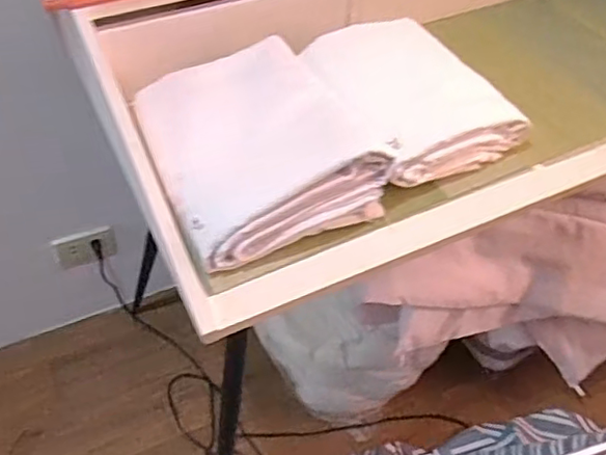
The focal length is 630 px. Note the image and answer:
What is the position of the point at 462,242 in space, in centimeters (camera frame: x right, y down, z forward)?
(24.4, 2.3, 96.7)

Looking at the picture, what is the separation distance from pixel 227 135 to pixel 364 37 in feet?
0.74

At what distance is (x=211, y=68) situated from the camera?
2.697ft

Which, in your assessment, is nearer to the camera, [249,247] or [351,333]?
[249,247]

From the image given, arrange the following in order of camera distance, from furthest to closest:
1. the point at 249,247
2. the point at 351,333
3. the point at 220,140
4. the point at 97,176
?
1. the point at 97,176
2. the point at 351,333
3. the point at 220,140
4. the point at 249,247

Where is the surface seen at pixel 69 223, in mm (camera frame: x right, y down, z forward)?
(-563, -9, 1518)

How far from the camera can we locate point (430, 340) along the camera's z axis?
1.02m

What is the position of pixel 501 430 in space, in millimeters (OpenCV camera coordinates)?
(406, 415, 1289)

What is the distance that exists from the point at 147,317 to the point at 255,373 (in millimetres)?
295

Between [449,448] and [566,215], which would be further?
[449,448]

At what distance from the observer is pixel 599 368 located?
138.5 cm

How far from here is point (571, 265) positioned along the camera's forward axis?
41.85 inches

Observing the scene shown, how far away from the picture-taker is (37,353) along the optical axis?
1446mm

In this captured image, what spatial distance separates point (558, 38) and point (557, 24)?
3.7 centimetres

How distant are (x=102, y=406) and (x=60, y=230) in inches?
17.22

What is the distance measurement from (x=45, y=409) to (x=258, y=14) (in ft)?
3.17

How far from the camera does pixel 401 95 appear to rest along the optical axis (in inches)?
29.35

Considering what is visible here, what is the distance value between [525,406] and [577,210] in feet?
1.82

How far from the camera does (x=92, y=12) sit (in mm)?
736

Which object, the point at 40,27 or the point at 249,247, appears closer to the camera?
the point at 249,247

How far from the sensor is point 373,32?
2.728 ft

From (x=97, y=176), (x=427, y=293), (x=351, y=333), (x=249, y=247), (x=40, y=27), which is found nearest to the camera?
(x=249, y=247)

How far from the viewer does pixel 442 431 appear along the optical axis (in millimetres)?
1345
